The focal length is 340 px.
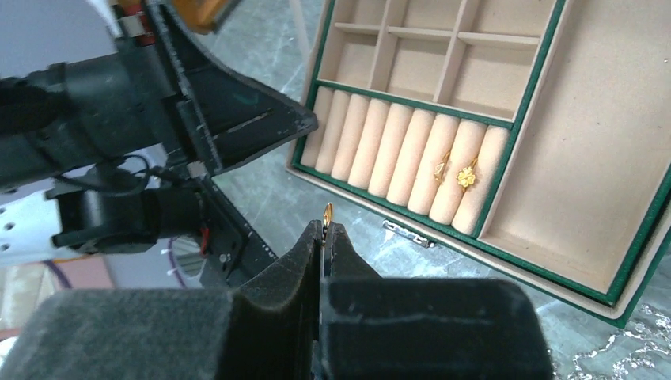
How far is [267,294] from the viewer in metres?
0.070

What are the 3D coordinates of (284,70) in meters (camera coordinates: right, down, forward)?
(-0.060, -0.124, 0.361)

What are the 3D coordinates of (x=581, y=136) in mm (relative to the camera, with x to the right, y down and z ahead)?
(124, -27, 176)

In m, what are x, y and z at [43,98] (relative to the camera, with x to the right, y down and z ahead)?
(-0.156, -0.047, 0.178)

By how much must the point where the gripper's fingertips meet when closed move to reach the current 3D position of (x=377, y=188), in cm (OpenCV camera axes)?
(3.0, -1.9, 8.2)

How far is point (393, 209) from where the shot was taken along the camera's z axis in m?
0.223

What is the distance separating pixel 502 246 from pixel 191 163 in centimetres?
18.5

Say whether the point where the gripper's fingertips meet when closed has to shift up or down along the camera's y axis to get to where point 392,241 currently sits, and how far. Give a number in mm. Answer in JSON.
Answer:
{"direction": "down", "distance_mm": 26}

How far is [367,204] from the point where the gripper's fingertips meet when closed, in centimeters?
8.7

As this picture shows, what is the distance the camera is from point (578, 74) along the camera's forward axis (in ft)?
0.578

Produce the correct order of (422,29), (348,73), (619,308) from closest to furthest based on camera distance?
1. (619,308)
2. (422,29)
3. (348,73)

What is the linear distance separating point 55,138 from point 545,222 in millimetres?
271

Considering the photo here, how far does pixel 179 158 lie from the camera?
203 millimetres

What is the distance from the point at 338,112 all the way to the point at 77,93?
156 mm

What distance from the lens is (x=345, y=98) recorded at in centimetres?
24.7

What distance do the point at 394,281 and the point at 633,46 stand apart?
0.200m

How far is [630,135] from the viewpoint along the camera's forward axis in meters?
0.165

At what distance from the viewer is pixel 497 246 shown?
18.9cm

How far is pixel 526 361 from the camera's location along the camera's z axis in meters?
0.029

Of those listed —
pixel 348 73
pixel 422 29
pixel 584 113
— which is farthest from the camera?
pixel 348 73

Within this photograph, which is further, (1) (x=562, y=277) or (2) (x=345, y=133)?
(2) (x=345, y=133)

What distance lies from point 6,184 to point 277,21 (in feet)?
0.905

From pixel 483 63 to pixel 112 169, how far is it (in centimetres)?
35.7

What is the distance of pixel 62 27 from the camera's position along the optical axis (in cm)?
47.9

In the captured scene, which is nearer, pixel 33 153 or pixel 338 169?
pixel 33 153

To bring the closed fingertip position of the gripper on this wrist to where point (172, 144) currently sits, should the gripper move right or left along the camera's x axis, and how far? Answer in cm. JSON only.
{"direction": "left", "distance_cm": 9.3}

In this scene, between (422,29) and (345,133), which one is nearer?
(422,29)
